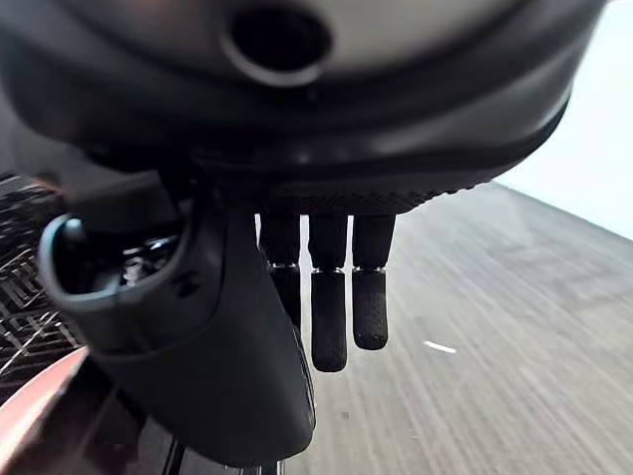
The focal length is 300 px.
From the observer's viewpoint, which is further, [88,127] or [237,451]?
[237,451]

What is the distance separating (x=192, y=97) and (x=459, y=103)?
0.146 feet

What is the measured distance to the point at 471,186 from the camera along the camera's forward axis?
0.07m

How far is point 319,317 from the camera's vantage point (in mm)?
144

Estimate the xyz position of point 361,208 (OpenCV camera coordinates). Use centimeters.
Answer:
(1.4, -0.9, 9.1)

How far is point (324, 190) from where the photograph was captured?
6.8 cm

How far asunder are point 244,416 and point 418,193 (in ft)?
0.23

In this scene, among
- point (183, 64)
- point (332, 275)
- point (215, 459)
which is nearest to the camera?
point (183, 64)

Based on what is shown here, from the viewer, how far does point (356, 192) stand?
73 millimetres

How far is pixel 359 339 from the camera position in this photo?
0.462 ft

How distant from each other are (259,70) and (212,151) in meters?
0.01

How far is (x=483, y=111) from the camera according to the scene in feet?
0.18

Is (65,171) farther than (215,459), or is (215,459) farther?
(215,459)

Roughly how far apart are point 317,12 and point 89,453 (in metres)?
0.08

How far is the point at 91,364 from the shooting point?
0.05 metres

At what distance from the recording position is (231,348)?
0.06 metres

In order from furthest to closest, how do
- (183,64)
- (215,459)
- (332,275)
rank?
(332,275), (215,459), (183,64)

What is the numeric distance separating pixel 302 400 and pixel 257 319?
0.04m

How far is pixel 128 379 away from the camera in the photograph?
0.06 m

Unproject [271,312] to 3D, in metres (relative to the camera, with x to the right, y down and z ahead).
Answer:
(-0.011, 0.018, 0.070)

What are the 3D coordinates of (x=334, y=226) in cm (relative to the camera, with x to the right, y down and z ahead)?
(0.8, -0.5, 13.3)

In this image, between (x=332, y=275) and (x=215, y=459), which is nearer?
(x=215, y=459)

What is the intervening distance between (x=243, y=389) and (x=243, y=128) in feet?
0.18
